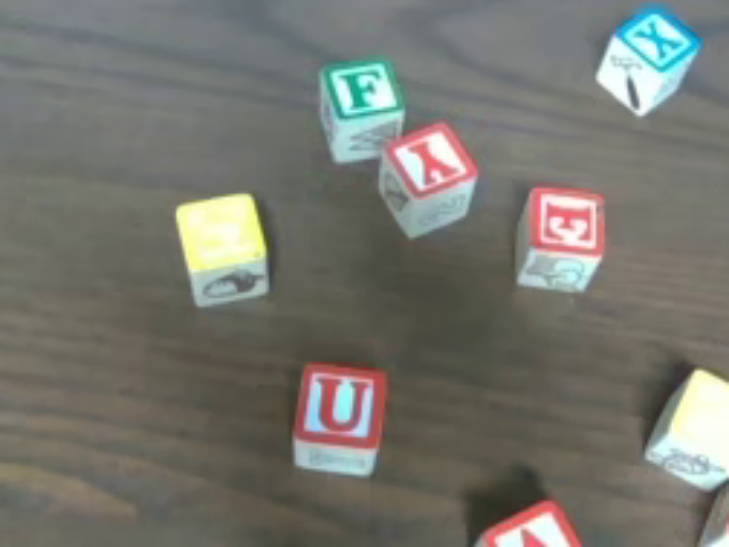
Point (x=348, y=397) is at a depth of 335 millimetres.
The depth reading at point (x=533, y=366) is 379 millimetres.
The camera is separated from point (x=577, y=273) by 381 millimetres.
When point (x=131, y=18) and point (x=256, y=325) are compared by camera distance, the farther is point (x=131, y=18).
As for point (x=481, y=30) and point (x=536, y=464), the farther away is point (x=481, y=30).
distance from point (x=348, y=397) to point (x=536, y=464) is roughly 81 millimetres
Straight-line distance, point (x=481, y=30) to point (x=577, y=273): 148 millimetres.
